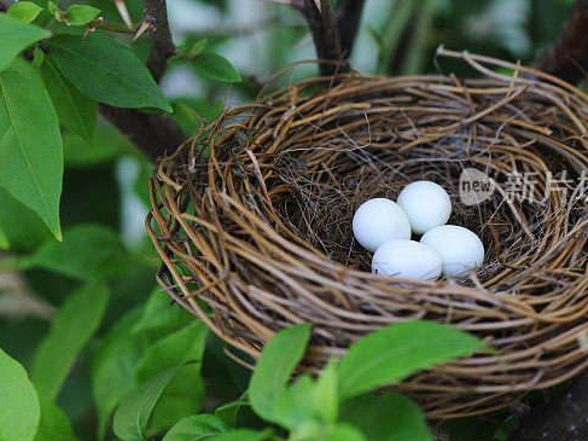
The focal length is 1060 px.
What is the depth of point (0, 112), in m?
0.226
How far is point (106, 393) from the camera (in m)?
0.298
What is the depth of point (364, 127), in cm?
31.7
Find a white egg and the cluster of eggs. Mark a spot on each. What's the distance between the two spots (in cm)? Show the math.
White egg: pixel (406, 260), depth ≈ 28.8 cm
Cluster of eggs: pixel (421, 222), depth ≈ 31.9 cm
Offset across the image ≈ 1.3 cm
Depth offset = 31.9 − 28.8 = 3.1 cm
Distance = √(offset across the image² + depth offset²) = √(1.3² + 3.1²) = 3.4 cm
